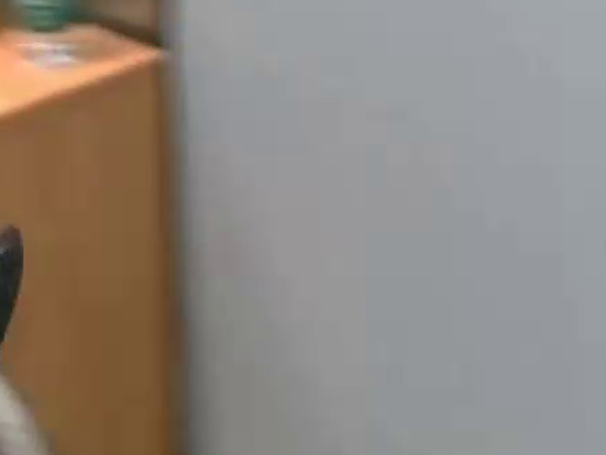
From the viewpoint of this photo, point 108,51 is 651 mm away.
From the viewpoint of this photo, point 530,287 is 488 mm away.
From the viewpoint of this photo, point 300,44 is 547 mm away.
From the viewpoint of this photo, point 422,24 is 475 mm away.
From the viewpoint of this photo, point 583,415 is 495 mm away.
